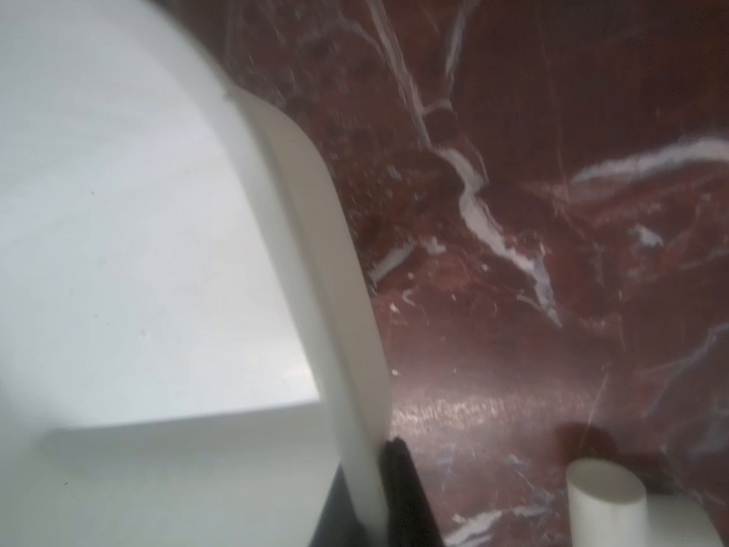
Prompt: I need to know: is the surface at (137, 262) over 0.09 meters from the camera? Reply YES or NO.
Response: YES.

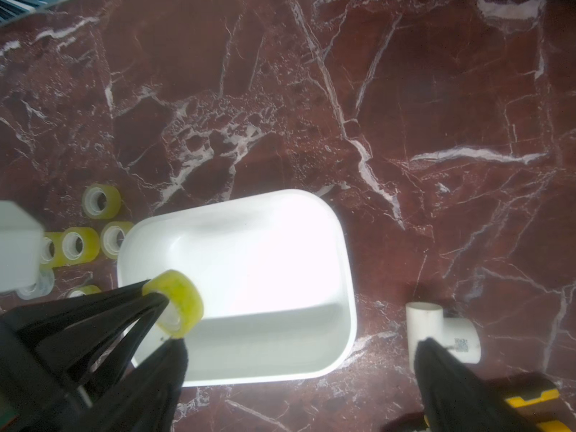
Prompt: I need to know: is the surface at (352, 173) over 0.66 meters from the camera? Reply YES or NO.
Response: NO.

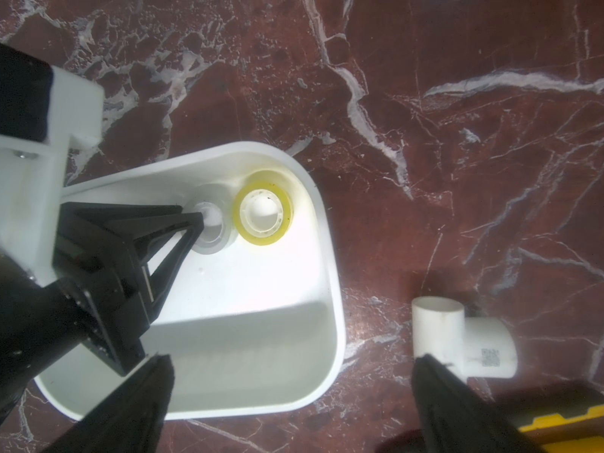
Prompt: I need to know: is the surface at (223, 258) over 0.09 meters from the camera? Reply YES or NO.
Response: YES.

